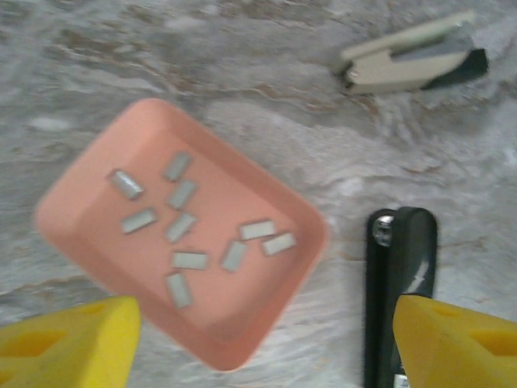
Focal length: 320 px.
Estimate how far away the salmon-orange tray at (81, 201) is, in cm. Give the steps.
Actual size ≈ 18.2 cm
Edge pixels: (83, 153), (286, 305)
Size in pixels = √((286 - 83)² + (305 - 153)²) = 254 px
Depth = focal length × actual size / size in pixels = 320 × 18.2 / 254 = 22.9 cm
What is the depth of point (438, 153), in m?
0.305
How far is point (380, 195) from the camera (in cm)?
29.0
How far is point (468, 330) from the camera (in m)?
0.068
